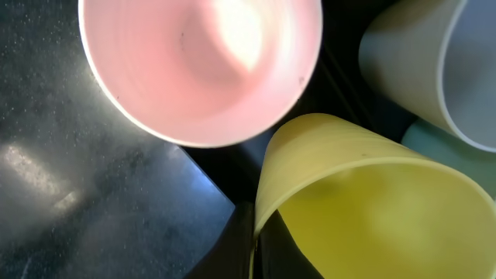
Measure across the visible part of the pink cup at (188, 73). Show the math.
Real size: about 7.0 cm
Opposite edges: (94, 73), (311, 73)
Size in pixels = 311 - 94 = 217 px
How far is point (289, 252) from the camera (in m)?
0.064
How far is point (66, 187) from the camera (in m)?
0.180
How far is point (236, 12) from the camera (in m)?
0.151
